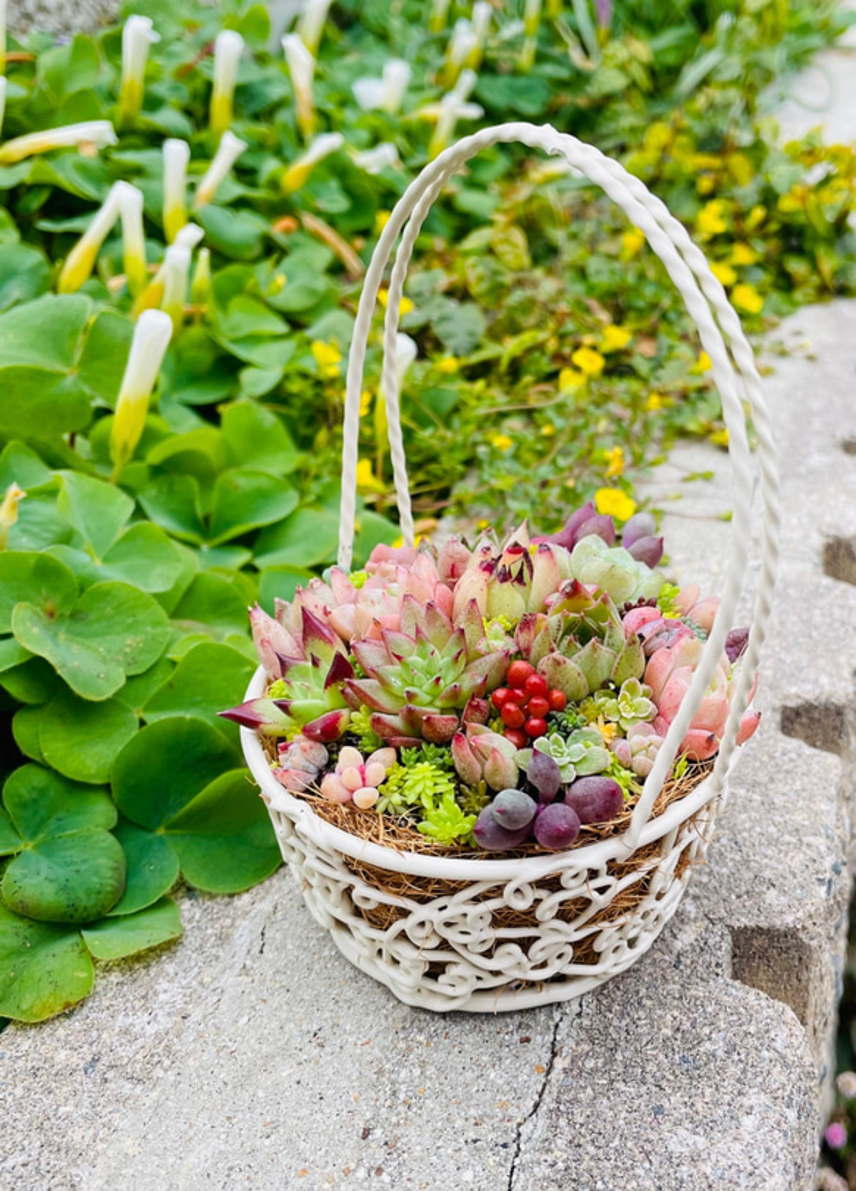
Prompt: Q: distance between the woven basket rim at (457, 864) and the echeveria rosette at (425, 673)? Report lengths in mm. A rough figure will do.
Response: 66

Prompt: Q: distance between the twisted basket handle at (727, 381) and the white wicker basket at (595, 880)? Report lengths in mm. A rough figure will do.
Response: 160

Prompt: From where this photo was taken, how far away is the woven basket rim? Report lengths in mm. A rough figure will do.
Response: 450

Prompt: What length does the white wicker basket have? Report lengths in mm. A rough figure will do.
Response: 273

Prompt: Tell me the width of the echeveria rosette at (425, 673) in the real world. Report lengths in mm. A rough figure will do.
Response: 47

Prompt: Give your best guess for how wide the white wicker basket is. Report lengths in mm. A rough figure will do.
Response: 155

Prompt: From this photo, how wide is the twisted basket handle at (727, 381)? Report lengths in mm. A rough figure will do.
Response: 134

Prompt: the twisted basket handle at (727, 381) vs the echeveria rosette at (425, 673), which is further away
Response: echeveria rosette

